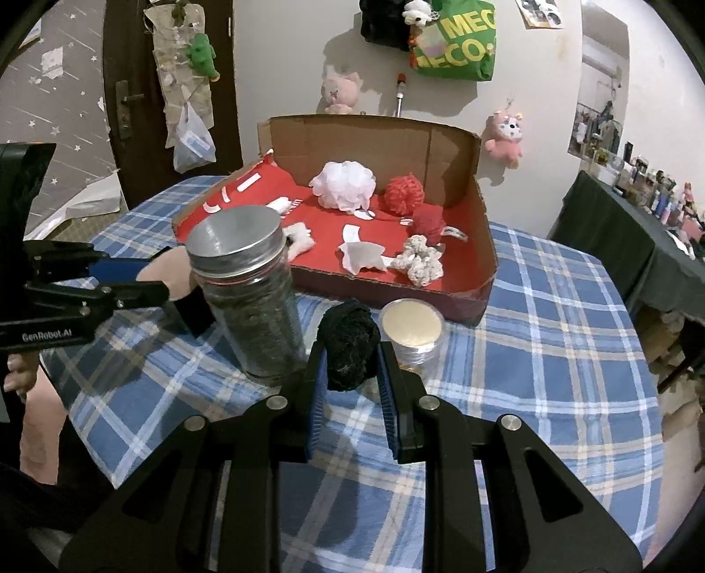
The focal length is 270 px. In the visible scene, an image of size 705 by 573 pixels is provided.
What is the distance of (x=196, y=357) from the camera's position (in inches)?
8.31

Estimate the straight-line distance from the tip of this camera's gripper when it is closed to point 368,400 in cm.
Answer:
8.2

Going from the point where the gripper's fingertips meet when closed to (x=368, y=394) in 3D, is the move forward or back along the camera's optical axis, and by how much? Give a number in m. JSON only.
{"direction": "forward", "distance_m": 0.065}

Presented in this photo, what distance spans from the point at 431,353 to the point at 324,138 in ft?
1.310

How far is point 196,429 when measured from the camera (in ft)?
0.201

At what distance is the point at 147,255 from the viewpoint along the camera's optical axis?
0.328 m

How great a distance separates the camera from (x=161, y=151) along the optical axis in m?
0.900

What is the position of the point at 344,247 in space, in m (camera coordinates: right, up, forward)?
(-0.007, 0.039, 0.314)

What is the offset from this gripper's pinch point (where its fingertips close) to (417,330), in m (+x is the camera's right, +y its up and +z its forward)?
(0.036, 0.009, 0.017)

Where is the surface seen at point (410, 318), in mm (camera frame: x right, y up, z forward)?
(35, -21, 154)

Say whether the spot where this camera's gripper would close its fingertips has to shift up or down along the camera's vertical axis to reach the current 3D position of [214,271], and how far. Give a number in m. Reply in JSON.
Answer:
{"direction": "up", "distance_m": 0.041}

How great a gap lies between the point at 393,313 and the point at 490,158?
1.217 meters

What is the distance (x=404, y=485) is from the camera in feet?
0.458

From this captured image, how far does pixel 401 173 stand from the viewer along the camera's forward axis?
1.365 feet

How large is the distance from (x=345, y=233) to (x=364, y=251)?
61mm

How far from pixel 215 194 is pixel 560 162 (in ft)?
4.437

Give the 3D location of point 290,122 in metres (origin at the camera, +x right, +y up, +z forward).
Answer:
(-0.104, 0.275, 0.406)

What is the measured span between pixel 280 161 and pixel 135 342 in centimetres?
38.9

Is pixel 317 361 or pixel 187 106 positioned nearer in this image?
pixel 317 361

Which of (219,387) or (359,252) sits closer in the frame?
(219,387)

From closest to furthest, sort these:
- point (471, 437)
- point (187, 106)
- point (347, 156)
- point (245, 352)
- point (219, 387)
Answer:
point (471, 437) → point (245, 352) → point (219, 387) → point (347, 156) → point (187, 106)

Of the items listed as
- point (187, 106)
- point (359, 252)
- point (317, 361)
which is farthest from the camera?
point (187, 106)

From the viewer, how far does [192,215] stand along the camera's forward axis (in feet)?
0.992

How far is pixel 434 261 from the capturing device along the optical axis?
10.33 inches

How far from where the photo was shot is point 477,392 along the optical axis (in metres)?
0.190

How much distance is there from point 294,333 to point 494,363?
173 millimetres

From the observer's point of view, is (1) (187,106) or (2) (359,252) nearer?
(2) (359,252)
